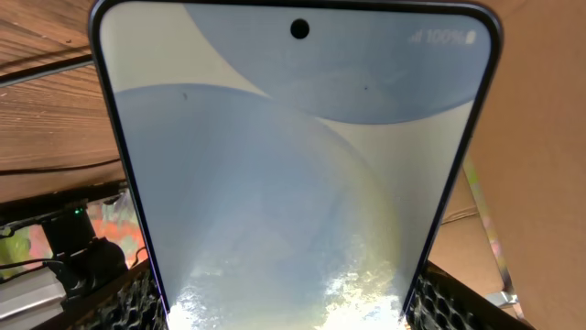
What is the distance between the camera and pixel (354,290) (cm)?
About 8.6 centimeters

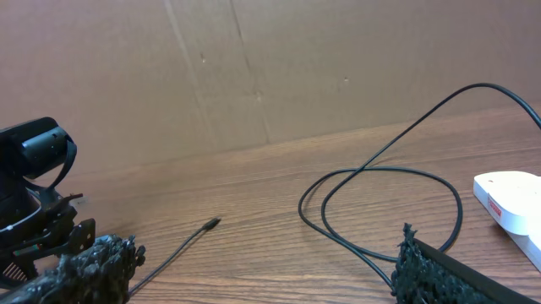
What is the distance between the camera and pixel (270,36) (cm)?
About 56.0 centimeters

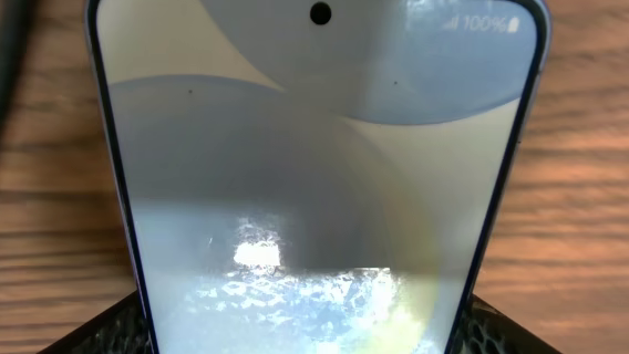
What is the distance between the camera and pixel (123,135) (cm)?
About 6.3 centimeters

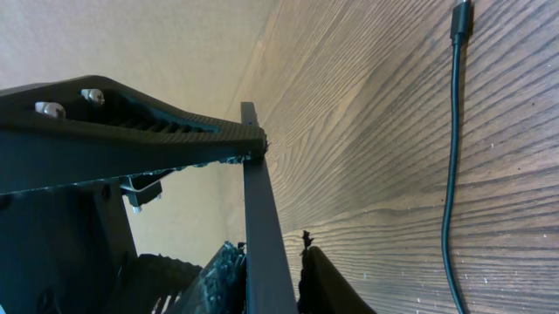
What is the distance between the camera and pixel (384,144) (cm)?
About 26.2 centimeters

